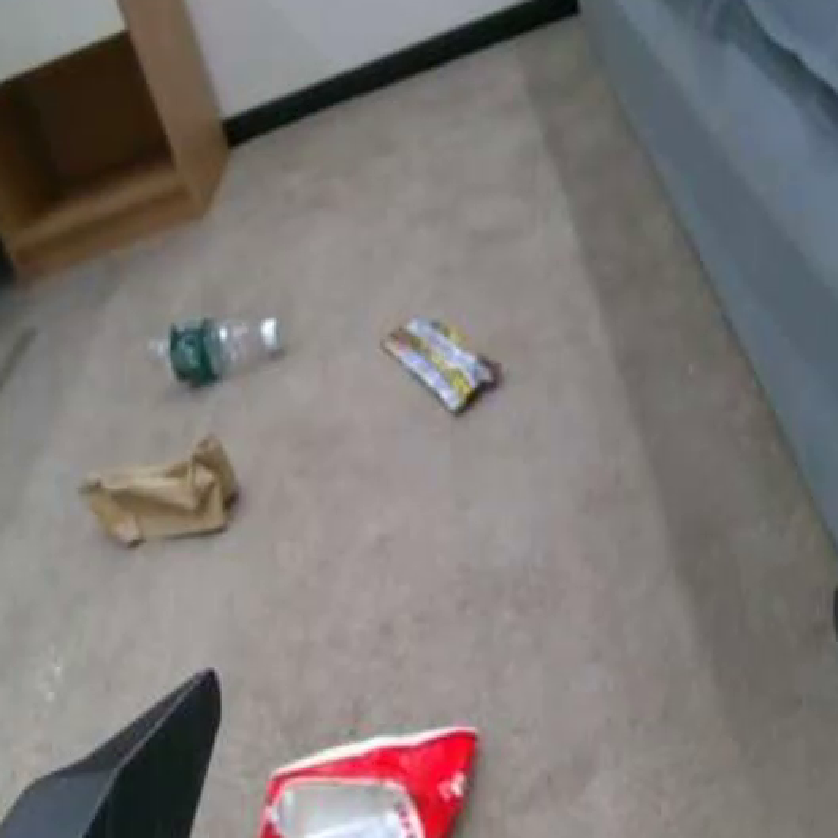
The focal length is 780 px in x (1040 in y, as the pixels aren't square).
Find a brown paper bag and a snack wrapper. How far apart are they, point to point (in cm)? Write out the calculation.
Brown paper bag: pixel (165, 491), depth ≈ 83.9 cm
Snack wrapper: pixel (439, 363), depth ≈ 92.1 cm
Difference across the image ≈ 31.4 cm
Depth difference = 92.1 - 83.9 = 8.2 cm
Straight-line distance = sqrt(difference across the image^2 + depth difference^2) = sqrt(31.4^2 + 8.2^2) = 32.5 cm
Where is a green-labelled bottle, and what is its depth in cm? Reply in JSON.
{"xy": [214, 344], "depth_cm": 104.4}
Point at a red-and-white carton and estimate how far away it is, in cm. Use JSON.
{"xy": [365, 815], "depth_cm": 52.9}
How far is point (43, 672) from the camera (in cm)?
77.6
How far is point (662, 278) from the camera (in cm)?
92.3
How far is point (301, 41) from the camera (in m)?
1.674
